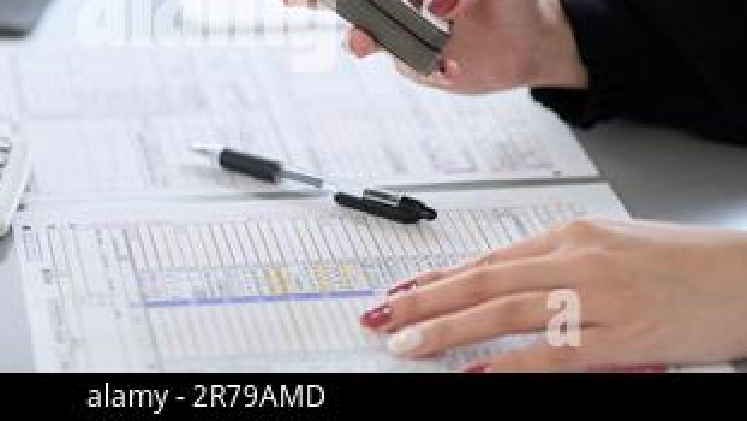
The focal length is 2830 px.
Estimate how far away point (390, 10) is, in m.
1.373
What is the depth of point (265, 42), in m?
1.528
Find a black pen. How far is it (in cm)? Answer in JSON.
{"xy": [342, 196], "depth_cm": 137.0}
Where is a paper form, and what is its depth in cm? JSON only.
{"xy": [255, 116], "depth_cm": 145.0}
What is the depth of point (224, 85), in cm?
148.0
